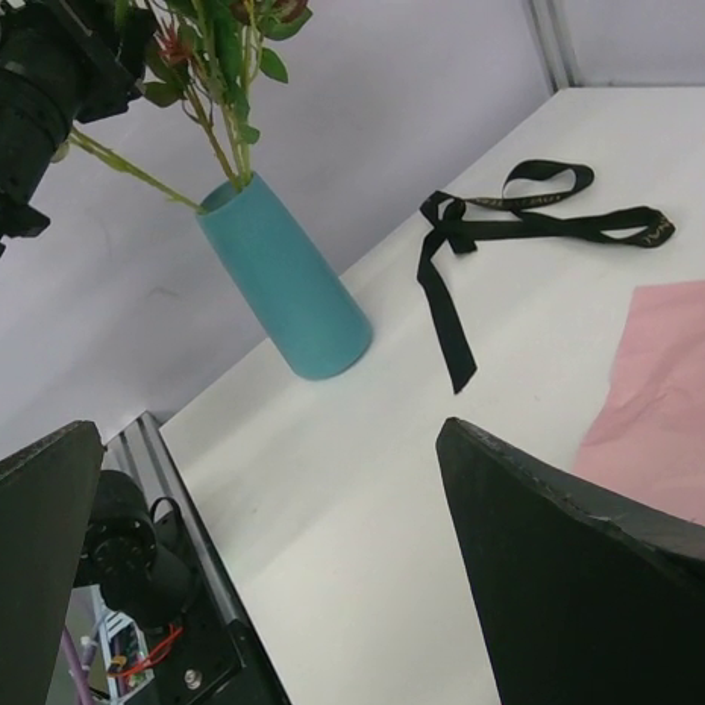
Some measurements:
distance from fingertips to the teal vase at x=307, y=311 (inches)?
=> Approx. 17.3in
